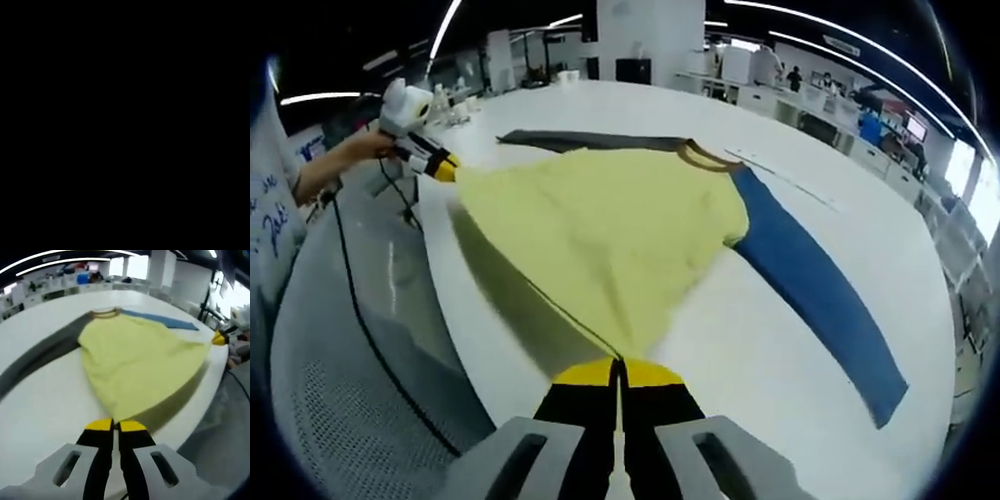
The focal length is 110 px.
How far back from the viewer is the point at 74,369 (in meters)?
0.212

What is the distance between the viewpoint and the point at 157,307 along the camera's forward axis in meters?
0.628

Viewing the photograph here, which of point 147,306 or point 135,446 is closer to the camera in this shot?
point 135,446

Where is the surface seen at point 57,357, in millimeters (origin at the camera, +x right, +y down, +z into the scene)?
(-160, -40, 225)

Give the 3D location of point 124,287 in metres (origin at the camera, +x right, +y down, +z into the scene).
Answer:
(0.052, -2.067, 2.013)

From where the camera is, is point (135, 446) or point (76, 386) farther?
point (76, 386)

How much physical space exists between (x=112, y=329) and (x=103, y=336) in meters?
0.055

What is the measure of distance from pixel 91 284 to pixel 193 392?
2492mm

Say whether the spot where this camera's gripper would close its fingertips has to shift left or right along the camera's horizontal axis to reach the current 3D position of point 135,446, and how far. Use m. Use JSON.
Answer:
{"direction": "right", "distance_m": 0.023}

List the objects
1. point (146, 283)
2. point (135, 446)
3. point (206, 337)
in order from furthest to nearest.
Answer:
point (146, 283)
point (206, 337)
point (135, 446)

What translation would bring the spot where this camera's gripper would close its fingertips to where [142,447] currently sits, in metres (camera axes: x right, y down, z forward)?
(0.028, 0.003, -0.060)

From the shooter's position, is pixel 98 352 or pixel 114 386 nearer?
pixel 114 386

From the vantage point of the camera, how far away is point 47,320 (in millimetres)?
356

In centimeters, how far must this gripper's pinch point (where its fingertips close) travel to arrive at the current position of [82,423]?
6.1

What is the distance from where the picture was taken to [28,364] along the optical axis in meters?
0.195

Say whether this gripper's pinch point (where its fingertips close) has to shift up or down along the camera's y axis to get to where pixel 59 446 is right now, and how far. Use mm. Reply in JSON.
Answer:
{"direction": "down", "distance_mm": 61}

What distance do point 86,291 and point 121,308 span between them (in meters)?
1.997

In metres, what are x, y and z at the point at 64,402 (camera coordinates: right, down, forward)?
(-0.102, 0.048, 0.164)

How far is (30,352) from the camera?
0.721ft

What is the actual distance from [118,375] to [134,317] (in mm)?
326

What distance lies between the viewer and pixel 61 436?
0.421 ft

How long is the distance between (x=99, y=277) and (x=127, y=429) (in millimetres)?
2731

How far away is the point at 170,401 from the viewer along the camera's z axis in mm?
194

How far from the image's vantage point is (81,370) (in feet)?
0.702

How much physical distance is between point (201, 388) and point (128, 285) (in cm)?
277.6

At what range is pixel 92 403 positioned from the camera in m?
0.173

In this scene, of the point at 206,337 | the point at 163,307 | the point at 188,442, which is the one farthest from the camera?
the point at 163,307
